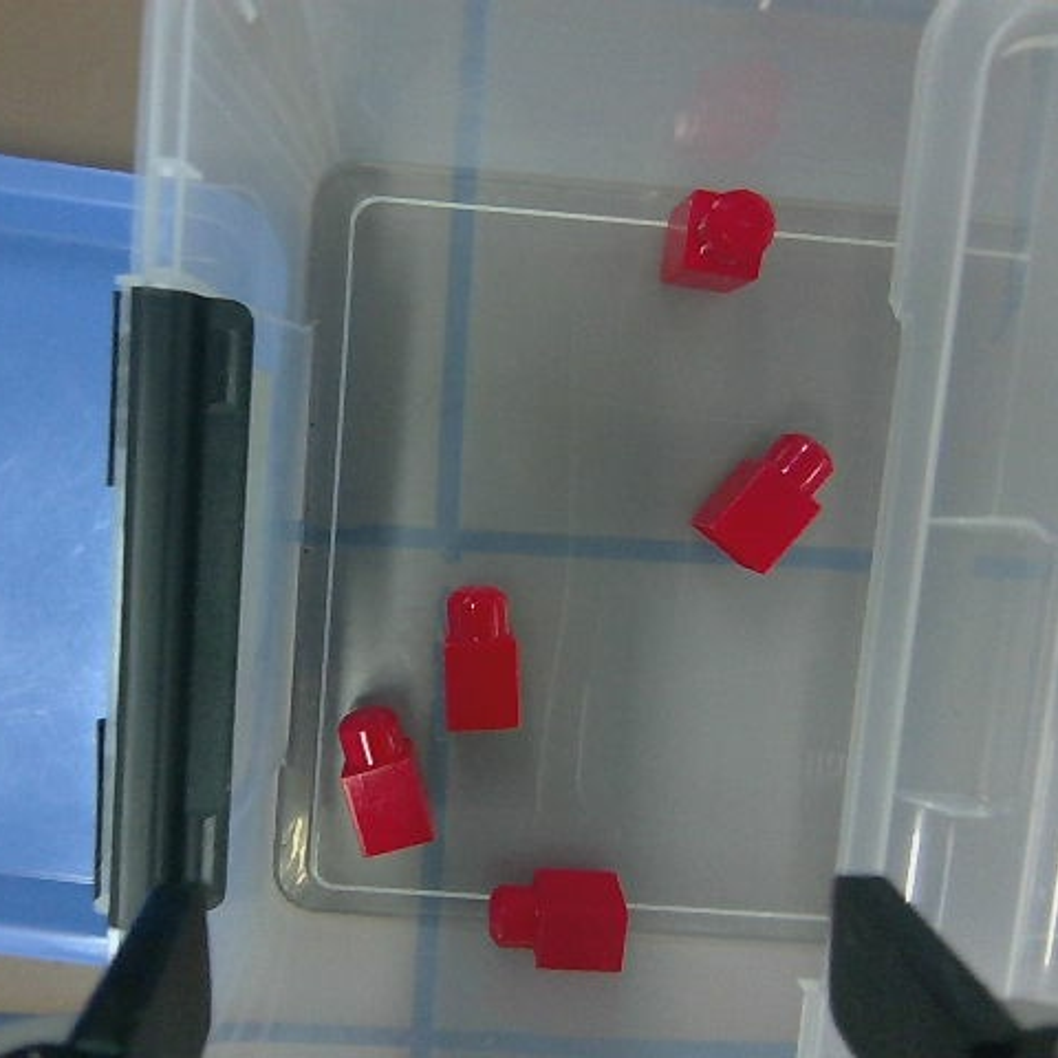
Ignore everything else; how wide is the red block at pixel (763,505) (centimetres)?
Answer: 3.6 cm.
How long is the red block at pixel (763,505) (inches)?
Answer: 2.3 in.
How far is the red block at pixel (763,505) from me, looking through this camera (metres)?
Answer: 0.411 m.
